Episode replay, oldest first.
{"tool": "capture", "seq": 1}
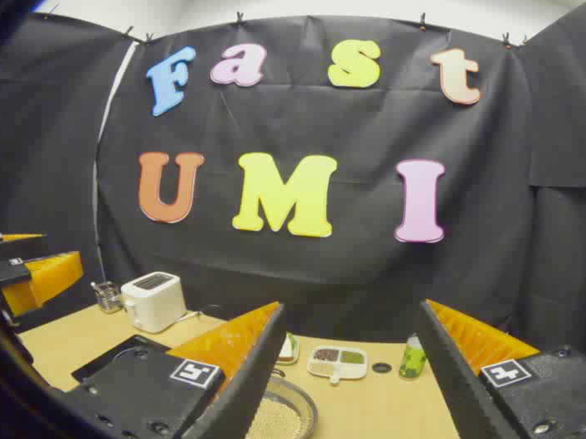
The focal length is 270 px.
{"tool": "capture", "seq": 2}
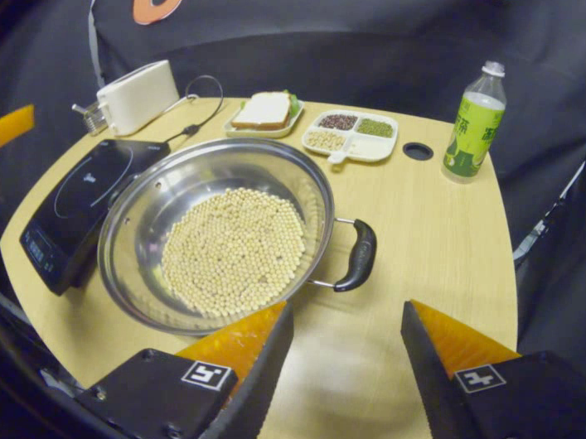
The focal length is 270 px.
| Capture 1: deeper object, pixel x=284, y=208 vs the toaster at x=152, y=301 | pixel x=284, y=208 |
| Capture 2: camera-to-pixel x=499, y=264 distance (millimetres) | 258 |
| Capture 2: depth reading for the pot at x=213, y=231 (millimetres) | 334 |
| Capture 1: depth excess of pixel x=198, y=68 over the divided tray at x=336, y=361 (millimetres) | 288 |
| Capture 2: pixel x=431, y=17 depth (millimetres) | 376 |
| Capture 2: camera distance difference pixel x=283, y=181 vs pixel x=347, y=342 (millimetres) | 95 |
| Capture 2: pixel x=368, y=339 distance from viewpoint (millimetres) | 240 |
